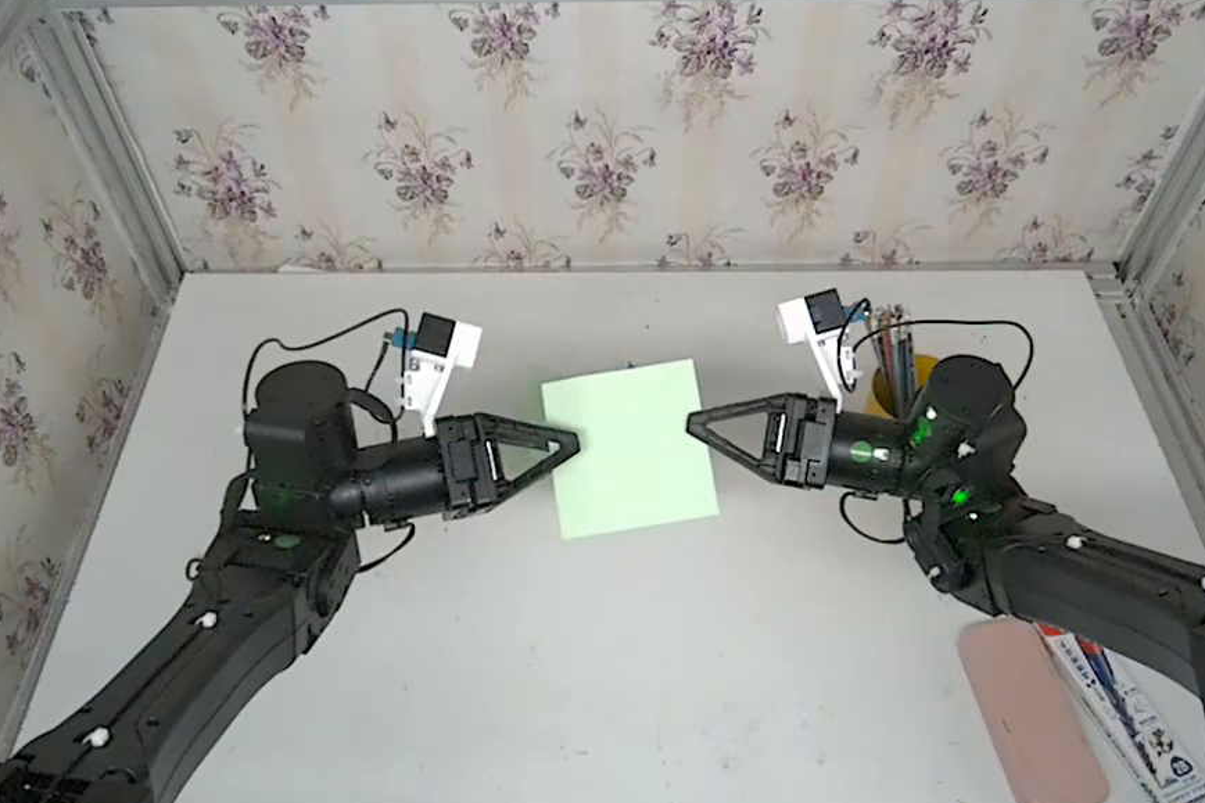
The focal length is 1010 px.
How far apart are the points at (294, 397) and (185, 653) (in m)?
0.173
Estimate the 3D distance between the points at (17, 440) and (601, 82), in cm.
68.1
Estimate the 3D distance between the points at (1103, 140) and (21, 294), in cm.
114.7
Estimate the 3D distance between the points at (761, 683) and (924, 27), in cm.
67.6
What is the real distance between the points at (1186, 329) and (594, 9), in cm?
78.4
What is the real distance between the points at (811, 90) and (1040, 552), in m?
0.635
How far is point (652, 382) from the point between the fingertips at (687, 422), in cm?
4.0
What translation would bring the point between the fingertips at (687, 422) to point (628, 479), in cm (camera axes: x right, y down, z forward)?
-4.4, 4.2, -0.1
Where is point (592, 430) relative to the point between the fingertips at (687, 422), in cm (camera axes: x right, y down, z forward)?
-7.1, 0.6, 0.0
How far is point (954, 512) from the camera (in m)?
0.696
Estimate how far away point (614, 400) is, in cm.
77.0
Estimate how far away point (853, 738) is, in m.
0.870
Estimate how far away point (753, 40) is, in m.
1.058
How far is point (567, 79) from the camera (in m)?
1.090
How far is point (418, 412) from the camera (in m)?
0.726
